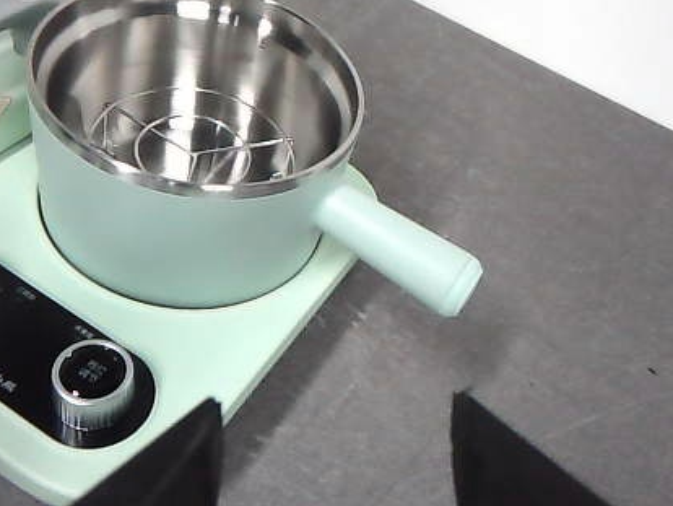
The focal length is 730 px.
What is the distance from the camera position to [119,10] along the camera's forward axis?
0.37 meters

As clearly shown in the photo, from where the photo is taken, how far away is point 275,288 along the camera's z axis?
0.38m

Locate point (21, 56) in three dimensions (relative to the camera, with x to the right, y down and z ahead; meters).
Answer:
(-0.169, -0.106, 0.394)

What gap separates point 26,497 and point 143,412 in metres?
0.08

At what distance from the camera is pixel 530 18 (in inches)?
27.58

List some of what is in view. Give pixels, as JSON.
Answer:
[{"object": "wire rack", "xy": [192, 147]}]

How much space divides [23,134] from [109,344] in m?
0.15

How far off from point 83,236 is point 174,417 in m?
0.09

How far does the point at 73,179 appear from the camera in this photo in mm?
317

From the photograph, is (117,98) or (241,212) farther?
(117,98)

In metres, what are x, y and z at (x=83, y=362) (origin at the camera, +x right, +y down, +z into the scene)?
(-0.106, 0.046, 0.309)

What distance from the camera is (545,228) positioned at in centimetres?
55.7

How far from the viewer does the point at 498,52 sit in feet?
2.33

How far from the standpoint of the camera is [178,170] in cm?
38.8

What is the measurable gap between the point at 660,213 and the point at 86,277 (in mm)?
460

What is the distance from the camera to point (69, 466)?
0.982 ft

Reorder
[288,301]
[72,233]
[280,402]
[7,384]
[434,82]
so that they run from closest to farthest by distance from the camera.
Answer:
[7,384] → [72,233] → [288,301] → [280,402] → [434,82]

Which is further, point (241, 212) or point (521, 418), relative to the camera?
point (521, 418)
